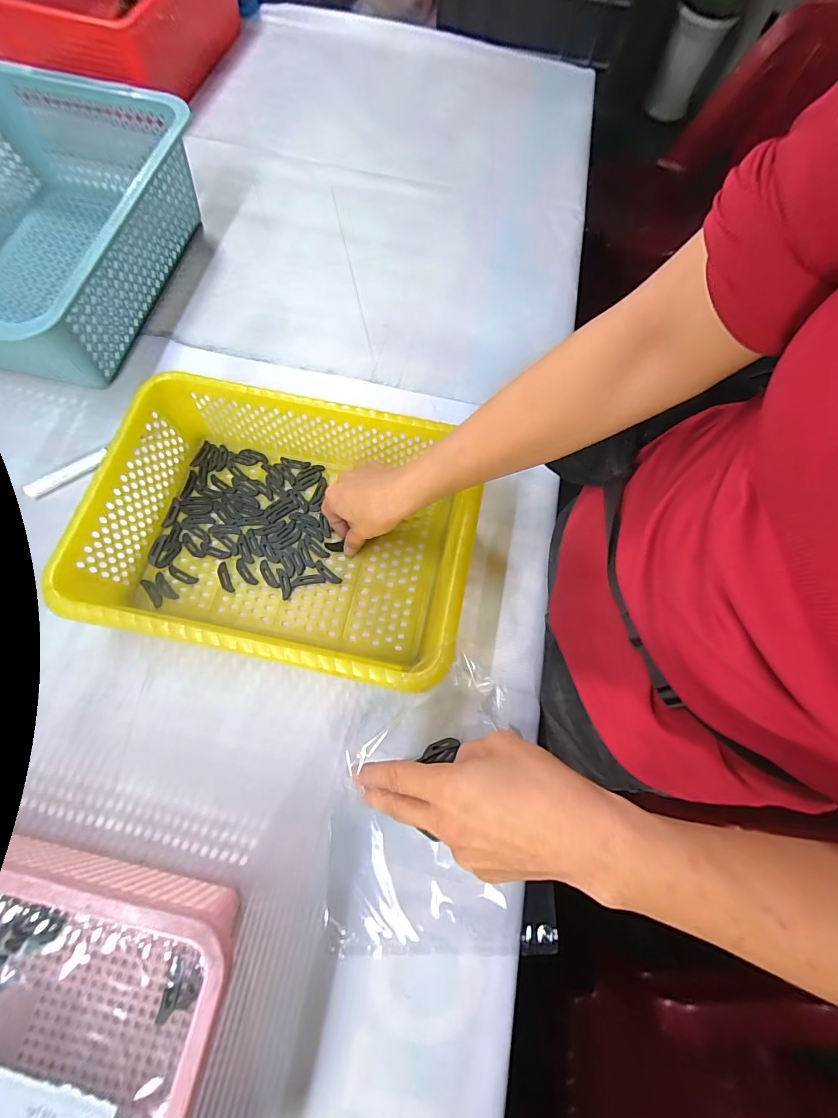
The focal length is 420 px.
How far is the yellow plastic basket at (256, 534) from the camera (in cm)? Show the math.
Edge pixels: (87, 487), (469, 570)
Real span ≈ 39.0 cm
Span in the image = √((469 − 87)² + (570 − 487)²) = 391 px
Distance = focal length × real span / span in the image = 420 × 39.0 / 391 = 41.9 cm
